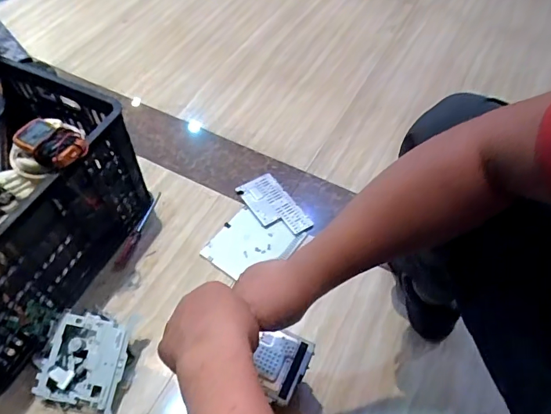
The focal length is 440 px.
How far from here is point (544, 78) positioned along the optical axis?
1.43 metres

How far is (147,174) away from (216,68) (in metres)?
0.52

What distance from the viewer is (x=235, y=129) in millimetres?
1222

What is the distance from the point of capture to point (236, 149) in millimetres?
1147

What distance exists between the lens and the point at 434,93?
135.5 cm

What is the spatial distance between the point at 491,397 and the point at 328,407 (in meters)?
0.28

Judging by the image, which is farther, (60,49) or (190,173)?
(60,49)

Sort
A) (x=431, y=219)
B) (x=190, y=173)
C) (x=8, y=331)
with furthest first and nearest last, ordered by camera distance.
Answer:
(x=190, y=173) > (x=8, y=331) > (x=431, y=219)

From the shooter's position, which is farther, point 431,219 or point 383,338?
point 383,338

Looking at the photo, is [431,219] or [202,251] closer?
[431,219]

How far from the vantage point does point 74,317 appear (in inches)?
31.02

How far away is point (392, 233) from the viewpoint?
1.434 ft

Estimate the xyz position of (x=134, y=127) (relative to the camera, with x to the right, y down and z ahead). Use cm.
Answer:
(-36.8, -20.8, 116.1)

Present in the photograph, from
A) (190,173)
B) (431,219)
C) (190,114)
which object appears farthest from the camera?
(190,114)

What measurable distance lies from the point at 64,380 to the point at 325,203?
2.073ft

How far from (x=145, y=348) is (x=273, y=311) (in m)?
0.45

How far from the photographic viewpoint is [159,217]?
100.4cm

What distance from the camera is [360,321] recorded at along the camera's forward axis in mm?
840

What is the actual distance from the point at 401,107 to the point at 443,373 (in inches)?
29.41

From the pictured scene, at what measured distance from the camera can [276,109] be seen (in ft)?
4.28

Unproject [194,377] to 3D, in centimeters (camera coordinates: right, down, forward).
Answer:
(-5.6, 11.8, 30.9)

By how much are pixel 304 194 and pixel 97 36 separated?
0.83 meters

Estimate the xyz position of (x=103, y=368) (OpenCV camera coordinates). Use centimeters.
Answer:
(-29.8, 27.9, 76.5)
